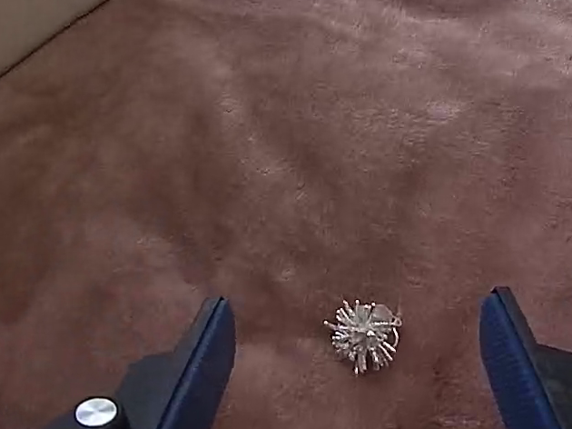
Prompt: What does the silver shell charm at pixel (362,331) measure across in m?
Response: About 0.018 m.

